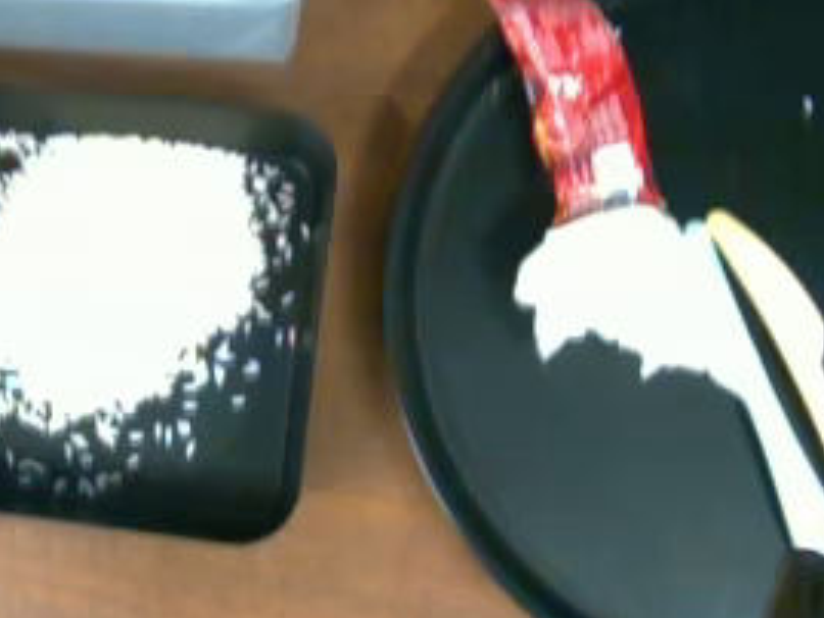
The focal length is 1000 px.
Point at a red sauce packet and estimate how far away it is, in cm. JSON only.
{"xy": [562, 35], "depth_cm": 45.0}
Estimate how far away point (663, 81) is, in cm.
47.7
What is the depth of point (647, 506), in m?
0.44
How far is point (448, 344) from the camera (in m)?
0.45
